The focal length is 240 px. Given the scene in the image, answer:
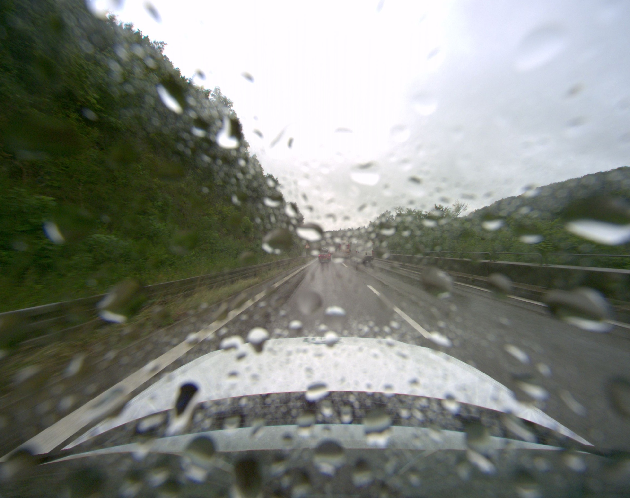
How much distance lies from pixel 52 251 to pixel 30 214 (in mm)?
2943

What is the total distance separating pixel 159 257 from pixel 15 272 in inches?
155

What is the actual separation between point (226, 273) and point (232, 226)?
1586 cm

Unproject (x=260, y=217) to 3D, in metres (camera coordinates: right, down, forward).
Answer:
(-10.22, -5.25, 41.12)

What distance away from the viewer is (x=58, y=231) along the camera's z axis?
6.53 meters

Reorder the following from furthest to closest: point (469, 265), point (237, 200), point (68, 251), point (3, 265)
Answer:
point (237, 200) > point (469, 265) > point (68, 251) > point (3, 265)

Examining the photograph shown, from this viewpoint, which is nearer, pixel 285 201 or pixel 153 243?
pixel 153 243

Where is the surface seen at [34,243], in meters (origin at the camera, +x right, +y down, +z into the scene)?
(-7.35, -0.11, 6.08)

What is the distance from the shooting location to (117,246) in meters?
8.71

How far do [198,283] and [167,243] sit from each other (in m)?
5.39

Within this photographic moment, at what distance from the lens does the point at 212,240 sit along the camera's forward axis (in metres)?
15.6

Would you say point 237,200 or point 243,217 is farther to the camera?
point 237,200

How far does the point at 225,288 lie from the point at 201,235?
923 cm

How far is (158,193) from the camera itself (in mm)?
12638

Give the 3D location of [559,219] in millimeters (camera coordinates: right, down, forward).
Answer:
(13977, -1583, 13723)

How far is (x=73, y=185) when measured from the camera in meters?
9.11

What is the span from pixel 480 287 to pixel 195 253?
13851 mm

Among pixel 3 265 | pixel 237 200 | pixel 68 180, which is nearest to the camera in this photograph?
pixel 3 265

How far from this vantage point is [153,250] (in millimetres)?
9886

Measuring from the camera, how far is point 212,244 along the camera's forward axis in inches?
534

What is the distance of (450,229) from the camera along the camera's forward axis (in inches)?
992

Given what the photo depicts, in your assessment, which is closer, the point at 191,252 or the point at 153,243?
the point at 153,243

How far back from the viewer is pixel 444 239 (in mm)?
22351
